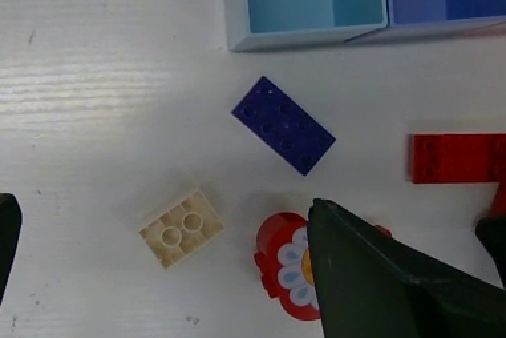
Q: How wide does the purple-blue brick near (283,125) measure?
Options: 31 millimetres | 58 millimetres
A: 31 millimetres
Q: Tell me the actual length of the purple-blue brick near (283,125).
Options: 14 millimetres | 6 millimetres | 29 millimetres | 62 millimetres
A: 62 millimetres
Q: If I'm looking through this camera, how far away is the purple-blue brick near (283,125)?
Options: 332 millimetres | 1470 millimetres | 3093 millimetres | 698 millimetres
A: 332 millimetres
Q: I'm wondering how far the purple-blue brick near (283,125) is from the tan brick near (181,228).
Options: 836 millimetres | 400 millimetres | 191 millimetres | 91 millimetres
A: 91 millimetres
